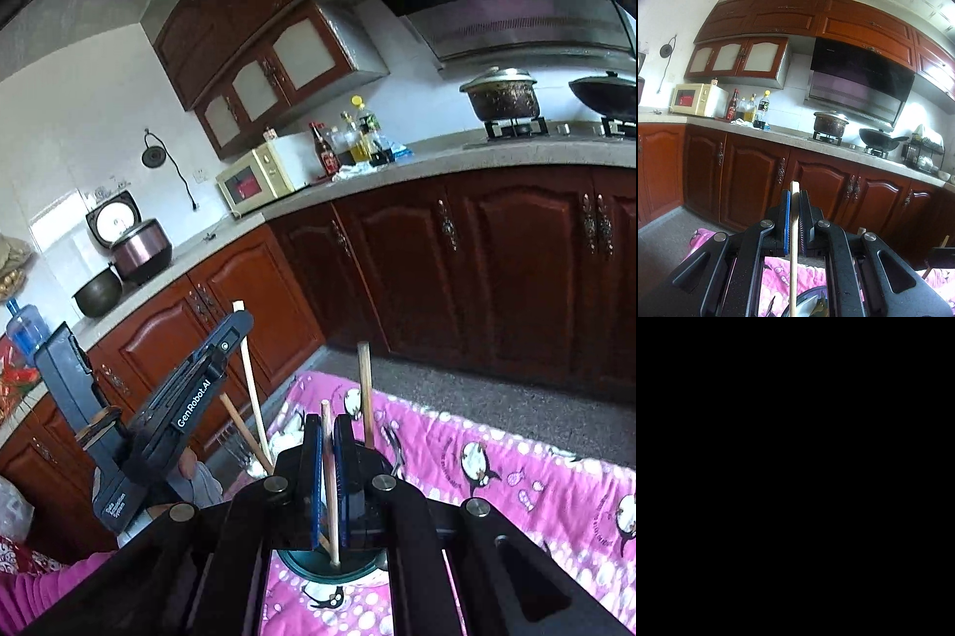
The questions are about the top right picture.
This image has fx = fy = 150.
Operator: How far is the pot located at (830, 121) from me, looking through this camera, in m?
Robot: It's about 0.933 meters away.
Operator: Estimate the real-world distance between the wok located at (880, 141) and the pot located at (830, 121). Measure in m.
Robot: 0.377 meters
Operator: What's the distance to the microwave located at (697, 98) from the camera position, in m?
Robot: I'd say 0.993 meters.
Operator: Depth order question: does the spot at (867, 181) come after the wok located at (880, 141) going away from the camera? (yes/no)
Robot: no
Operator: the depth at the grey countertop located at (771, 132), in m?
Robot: 0.794 meters from the camera.
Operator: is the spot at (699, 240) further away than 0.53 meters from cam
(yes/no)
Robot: no
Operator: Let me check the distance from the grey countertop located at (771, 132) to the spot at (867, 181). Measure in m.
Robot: Roughly 0.608 meters.
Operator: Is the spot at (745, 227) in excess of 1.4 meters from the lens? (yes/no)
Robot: no
